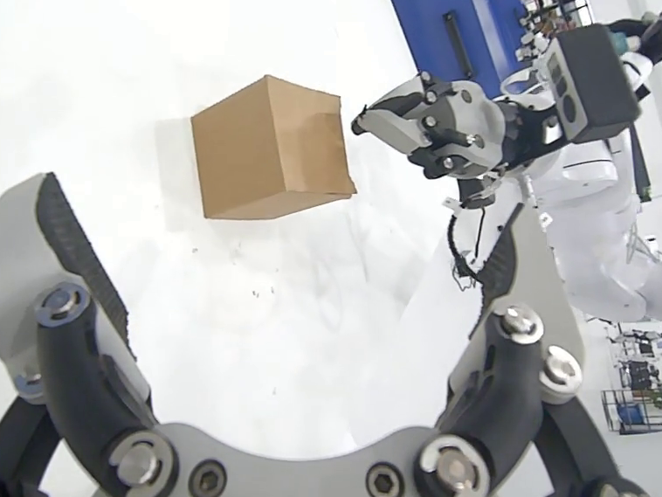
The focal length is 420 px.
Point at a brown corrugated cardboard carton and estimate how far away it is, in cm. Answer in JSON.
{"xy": [271, 153], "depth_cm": 26.9}
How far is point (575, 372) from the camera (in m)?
0.075
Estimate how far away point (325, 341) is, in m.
0.383
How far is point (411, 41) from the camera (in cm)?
85.6
